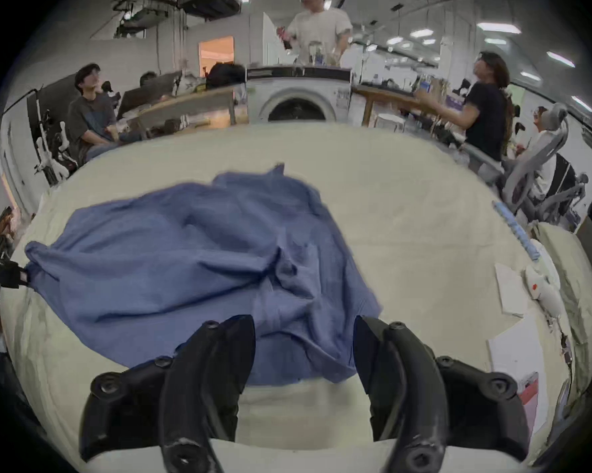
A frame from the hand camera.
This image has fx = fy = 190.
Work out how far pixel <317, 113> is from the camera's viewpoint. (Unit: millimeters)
About 947 millimeters
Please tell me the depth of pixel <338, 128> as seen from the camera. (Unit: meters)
About 0.660 meters
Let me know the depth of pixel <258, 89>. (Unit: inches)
About 32.5 inches
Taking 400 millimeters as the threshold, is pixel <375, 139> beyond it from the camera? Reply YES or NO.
YES
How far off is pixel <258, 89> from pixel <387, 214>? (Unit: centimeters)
About 101.5 centimeters
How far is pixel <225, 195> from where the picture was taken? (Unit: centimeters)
About 21.9 centimeters
